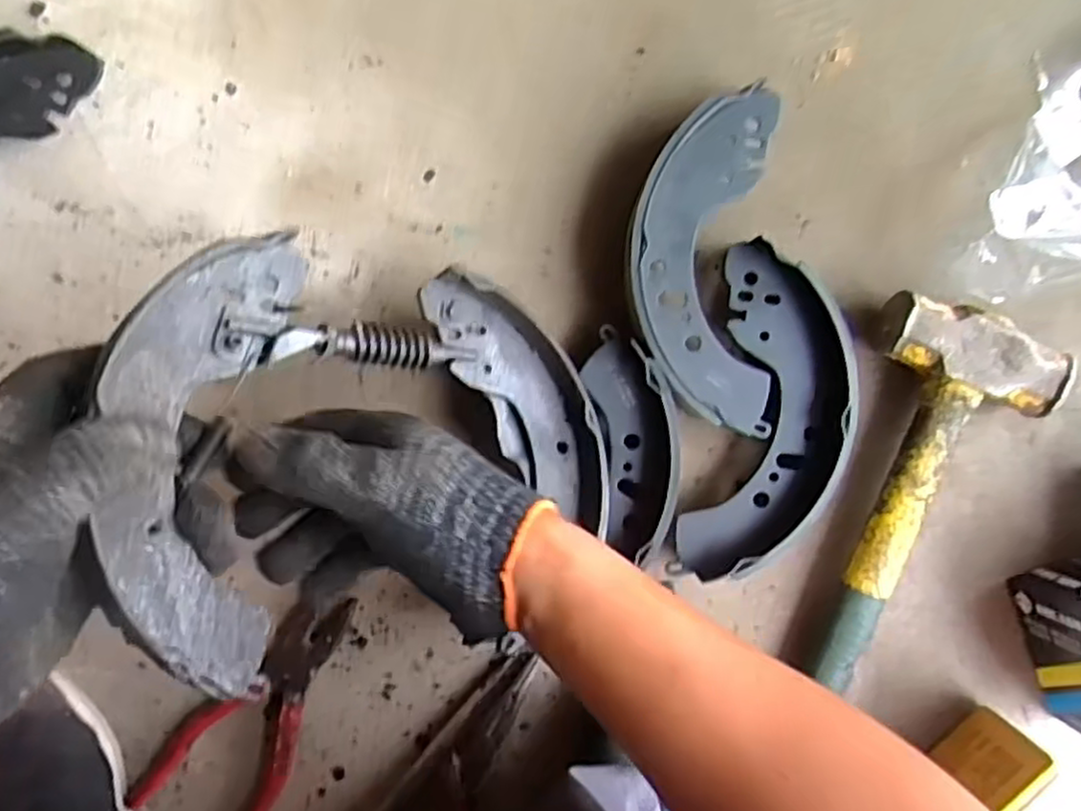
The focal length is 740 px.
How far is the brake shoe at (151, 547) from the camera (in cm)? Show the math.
Opposite edges: (255, 236), (212, 698)
Actual span parallel to the image plane: about 20.9 cm
Apparent span = sqrt((255 - 212)^2 + (698 - 236)^2) = 464 px
Depth = focal length * actual span / apparent span = 740 * 20.9 / 464 = 33.3 cm
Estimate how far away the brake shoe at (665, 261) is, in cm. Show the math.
Opposite edges: (753, 83), (744, 436)
Actual span parallel to the image plane: about 21.4 cm
Apparent span = sqrt((753 - 744)^2 + (436 - 83)^2) = 353 px
Depth = focal length * actual span / apparent span = 740 * 21.4 / 353 = 44.9 cm
